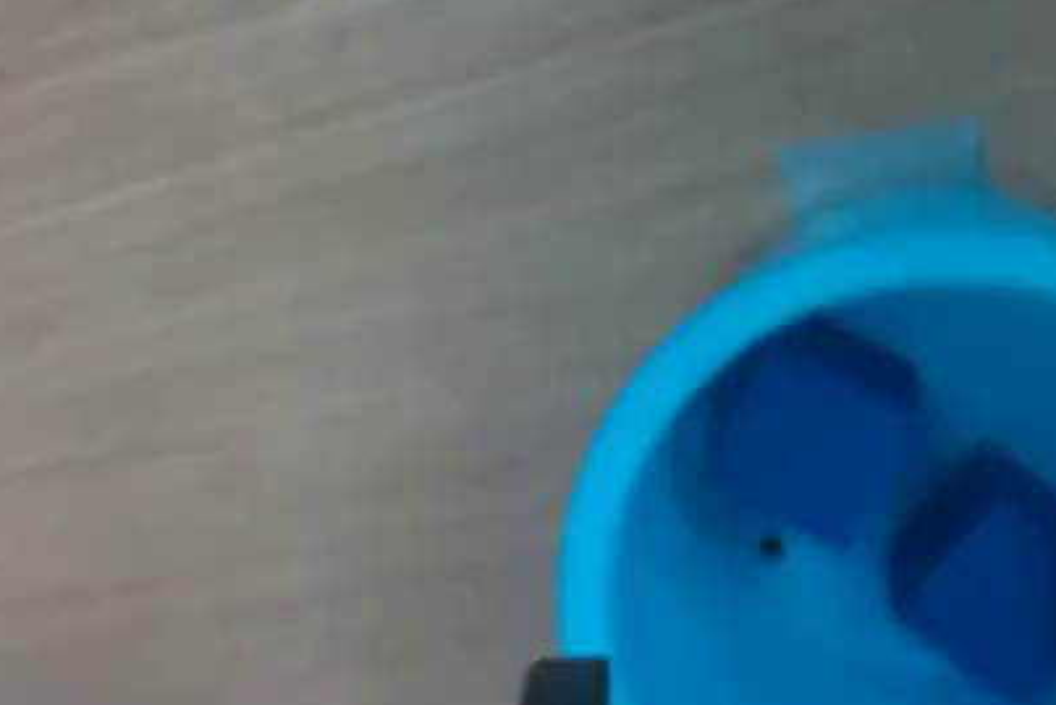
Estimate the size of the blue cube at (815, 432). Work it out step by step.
Real span ≈ 3.2 cm
Edges: (771, 522), (861, 341)
Span in pixels = √((861 − 771)² + (522 − 341)²) = 202 px
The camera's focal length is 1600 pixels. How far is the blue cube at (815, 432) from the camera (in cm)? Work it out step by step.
Depth = focal length × real span / span in pixels = 1600 × 3.2 / 202 = 25.3 cm
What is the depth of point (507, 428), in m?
0.28
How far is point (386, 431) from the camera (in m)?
0.28
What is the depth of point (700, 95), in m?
0.26
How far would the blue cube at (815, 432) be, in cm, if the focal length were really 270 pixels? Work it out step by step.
Depth = focal length × real span / span in pixels = 270 × 3.2 / 202 = 4.3 cm
